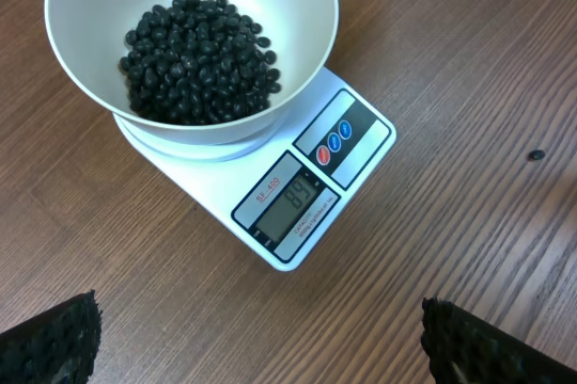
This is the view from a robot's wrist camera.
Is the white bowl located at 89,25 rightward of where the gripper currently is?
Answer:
no
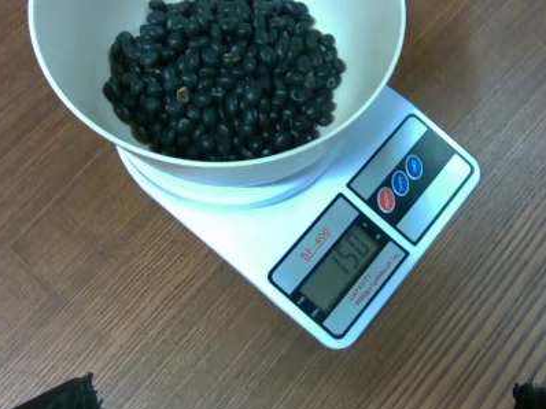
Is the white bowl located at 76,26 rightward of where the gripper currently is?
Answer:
no
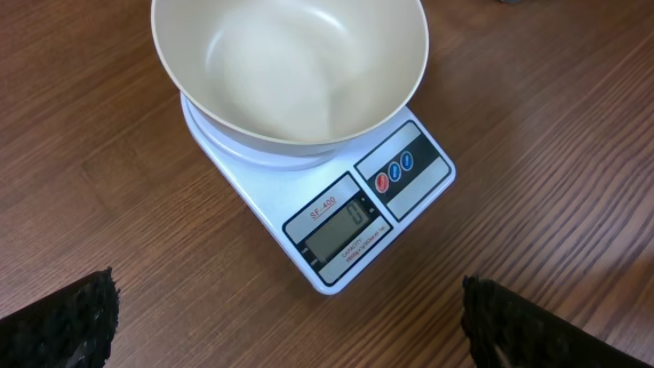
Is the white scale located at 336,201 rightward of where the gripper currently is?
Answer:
yes
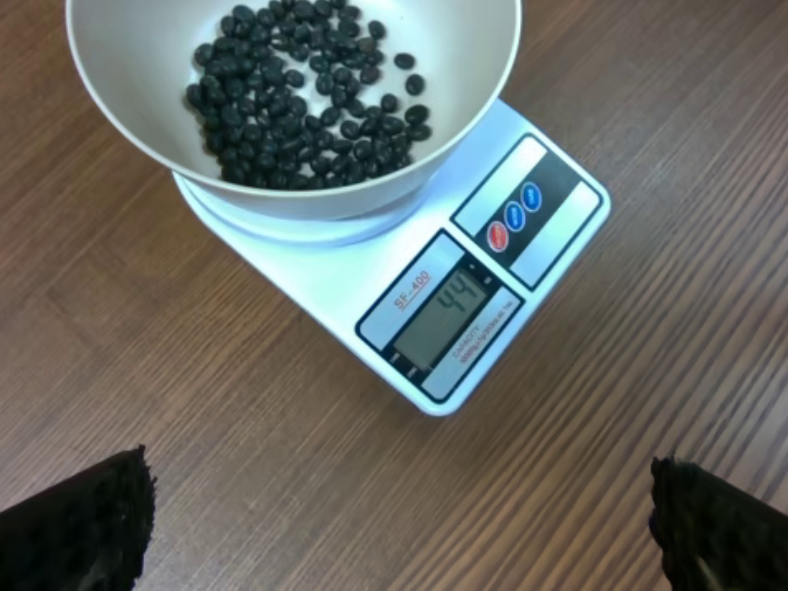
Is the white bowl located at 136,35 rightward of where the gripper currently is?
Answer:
no
